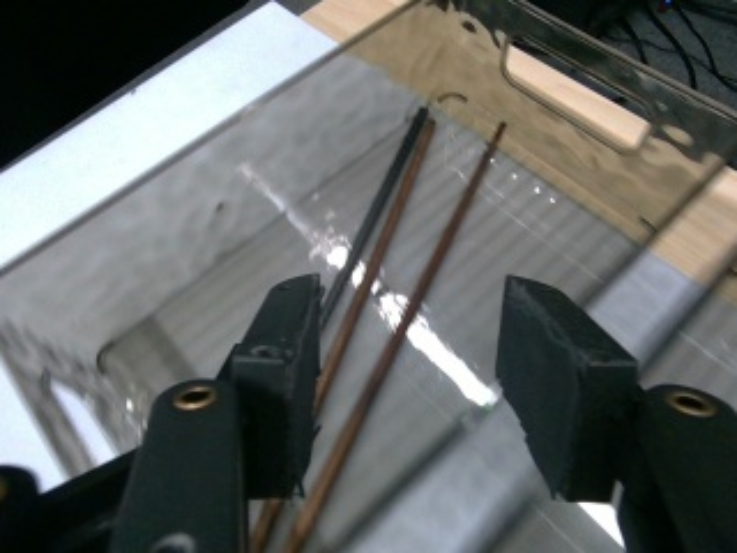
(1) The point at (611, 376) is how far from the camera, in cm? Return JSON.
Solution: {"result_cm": 6.9}
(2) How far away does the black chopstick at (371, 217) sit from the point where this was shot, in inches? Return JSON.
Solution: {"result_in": 10.6}
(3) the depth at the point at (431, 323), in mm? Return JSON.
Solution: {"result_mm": 242}
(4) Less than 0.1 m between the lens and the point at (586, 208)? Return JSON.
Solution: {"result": false}
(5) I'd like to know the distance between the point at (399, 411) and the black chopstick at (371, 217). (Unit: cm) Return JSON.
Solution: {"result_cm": 10.3}
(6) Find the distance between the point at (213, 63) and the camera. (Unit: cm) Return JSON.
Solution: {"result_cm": 33.7}
